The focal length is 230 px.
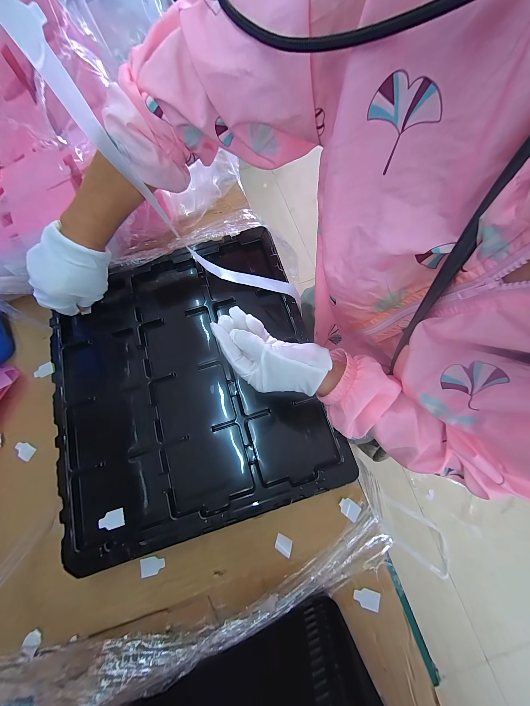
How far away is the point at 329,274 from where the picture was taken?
26.1cm

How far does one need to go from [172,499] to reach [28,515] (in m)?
0.190

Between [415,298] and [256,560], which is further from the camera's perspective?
[256,560]

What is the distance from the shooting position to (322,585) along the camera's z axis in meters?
0.247

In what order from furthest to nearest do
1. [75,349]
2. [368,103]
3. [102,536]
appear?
[75,349]
[102,536]
[368,103]

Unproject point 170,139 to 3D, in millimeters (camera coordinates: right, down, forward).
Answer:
(-91, -205, 224)

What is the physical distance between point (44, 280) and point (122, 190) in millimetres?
137

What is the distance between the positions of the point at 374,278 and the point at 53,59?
32.3cm

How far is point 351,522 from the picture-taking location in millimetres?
267

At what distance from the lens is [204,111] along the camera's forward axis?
0.205 meters

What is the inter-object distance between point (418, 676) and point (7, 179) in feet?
2.591

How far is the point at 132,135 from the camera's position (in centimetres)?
20.9

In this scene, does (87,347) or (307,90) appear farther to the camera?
(87,347)

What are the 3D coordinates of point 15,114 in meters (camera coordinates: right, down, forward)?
(-0.358, -0.342, 0.334)

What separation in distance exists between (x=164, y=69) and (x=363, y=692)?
0.787 m

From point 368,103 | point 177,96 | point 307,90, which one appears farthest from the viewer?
point 177,96

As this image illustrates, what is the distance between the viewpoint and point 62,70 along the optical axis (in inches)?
7.45

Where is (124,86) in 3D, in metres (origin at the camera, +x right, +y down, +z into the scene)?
(-0.119, -0.225, 0.196)

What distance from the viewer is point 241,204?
39.8 centimetres

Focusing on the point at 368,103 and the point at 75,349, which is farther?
the point at 75,349

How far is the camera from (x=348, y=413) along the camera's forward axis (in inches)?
9.70

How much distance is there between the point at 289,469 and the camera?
0.905 ft

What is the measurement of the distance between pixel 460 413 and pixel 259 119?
0.979ft
